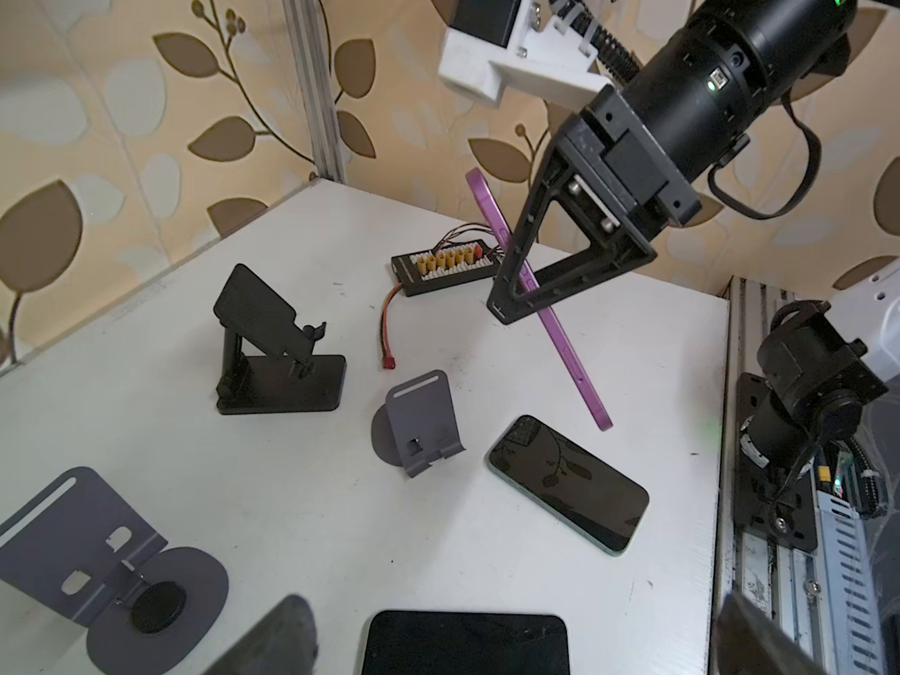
- whats the distance gripper tips -> the small grey phone stand at [80, 553]
Options: 326 millimetres | 570 millimetres
- 326 millimetres
